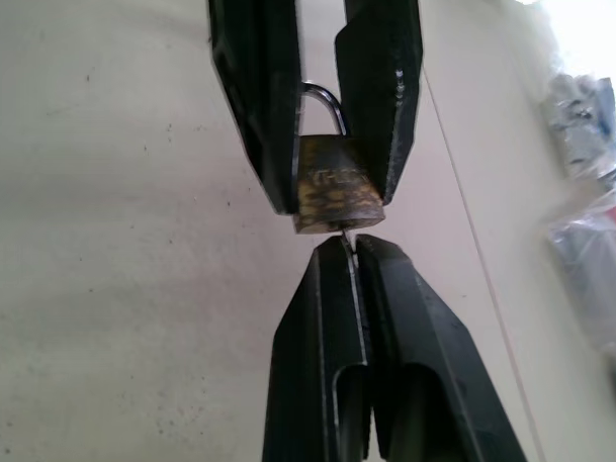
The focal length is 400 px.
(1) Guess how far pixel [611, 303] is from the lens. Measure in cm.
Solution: 30.4
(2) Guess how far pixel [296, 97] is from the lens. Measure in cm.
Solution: 8.4
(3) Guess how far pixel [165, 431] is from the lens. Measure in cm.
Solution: 13.3
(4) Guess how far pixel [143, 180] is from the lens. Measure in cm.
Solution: 15.9
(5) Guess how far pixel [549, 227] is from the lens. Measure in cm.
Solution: 33.8
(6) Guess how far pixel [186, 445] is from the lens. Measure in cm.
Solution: 13.6
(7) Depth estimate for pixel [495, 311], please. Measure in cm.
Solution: 27.2
